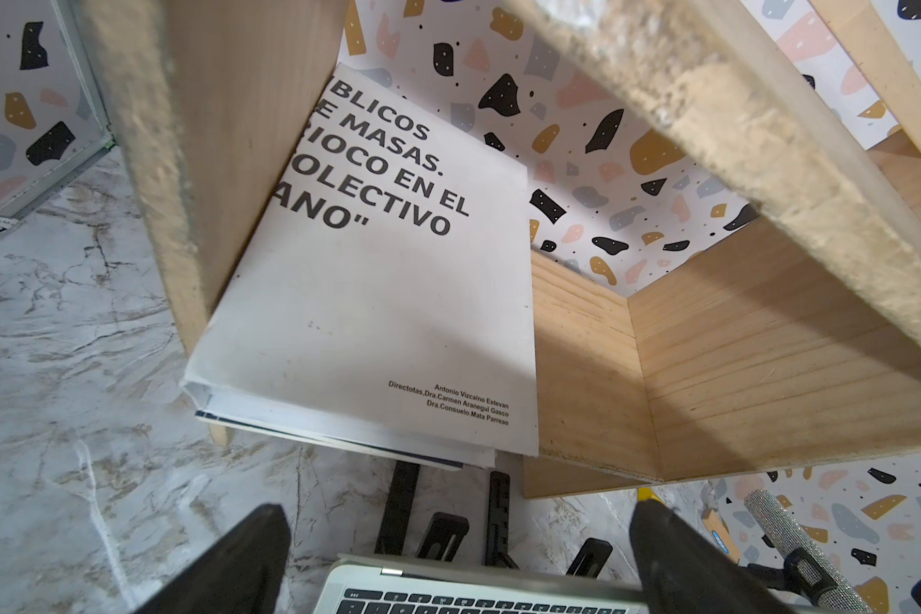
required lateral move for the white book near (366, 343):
left
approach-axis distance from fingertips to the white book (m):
0.074
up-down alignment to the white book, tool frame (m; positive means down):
-0.010
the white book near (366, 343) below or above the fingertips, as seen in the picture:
above
